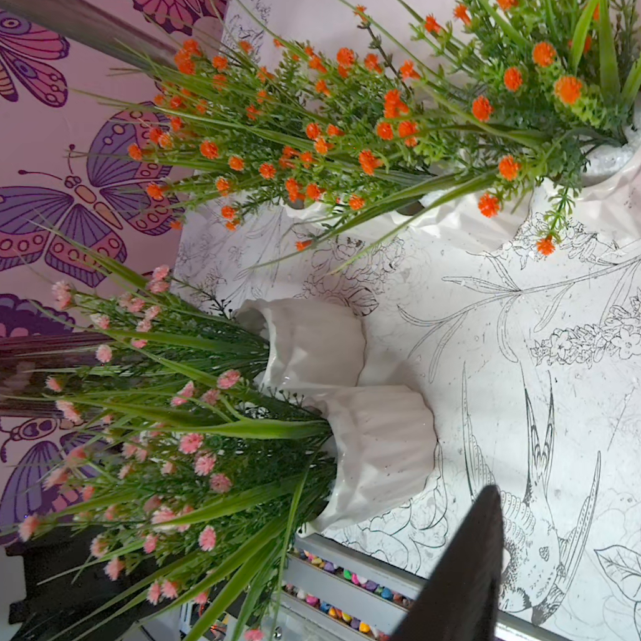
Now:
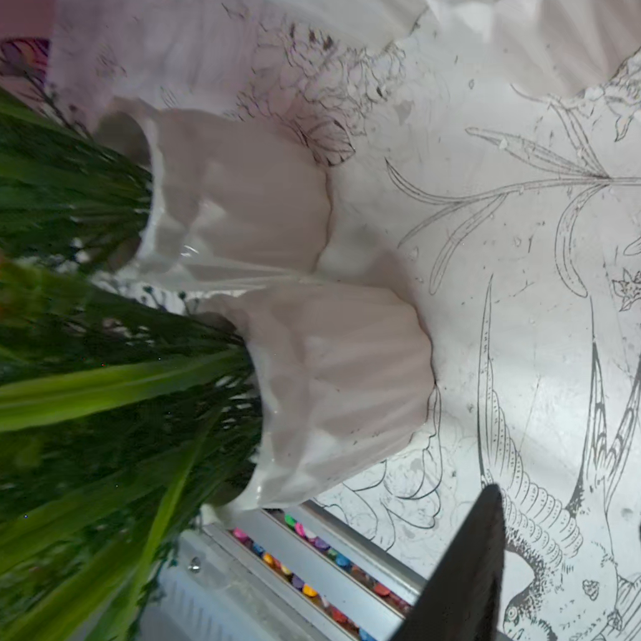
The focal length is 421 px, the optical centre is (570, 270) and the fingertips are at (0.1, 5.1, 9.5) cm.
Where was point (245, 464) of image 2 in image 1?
[327, 491]
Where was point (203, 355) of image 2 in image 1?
[307, 423]
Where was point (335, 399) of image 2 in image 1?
[375, 445]
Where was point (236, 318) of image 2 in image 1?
[320, 405]
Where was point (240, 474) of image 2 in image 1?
[326, 495]
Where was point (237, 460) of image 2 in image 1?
[324, 486]
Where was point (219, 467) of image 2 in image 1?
[316, 487]
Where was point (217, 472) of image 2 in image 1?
[315, 490]
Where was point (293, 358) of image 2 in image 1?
[351, 423]
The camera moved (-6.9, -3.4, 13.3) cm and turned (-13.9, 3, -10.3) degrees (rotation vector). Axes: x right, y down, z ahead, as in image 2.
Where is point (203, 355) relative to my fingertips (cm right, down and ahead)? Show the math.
Match in image 1: (307, 423)
Lens distortion: small, but non-square pixels can throw off triangulation
Depth ≈ 14.4 cm
Right of the camera ≈ -12.6 cm
Down from the camera ≈ 2.7 cm
From the fingertips = (right, down, depth) - fingertips = (-12.6, 2.7, 14.4) - (0.1, 5.1, 9.5) = (-12.7, -2.4, 4.9) cm
Between the fingers? no
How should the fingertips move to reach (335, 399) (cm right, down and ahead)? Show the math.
Match in image 1: (375, 445)
Lens distortion: small, but non-square pixels can throw off triangulation
Depth ≈ 17.2 cm
Right of the camera ≈ -9.6 cm
Down from the camera ≈ 4.9 cm
From the fingertips = (right, down, depth) - fingertips = (-9.6, 4.9, 17.2) - (0.1, 5.1, 9.5) = (-9.7, -0.2, 7.7) cm
Between the fingers? no
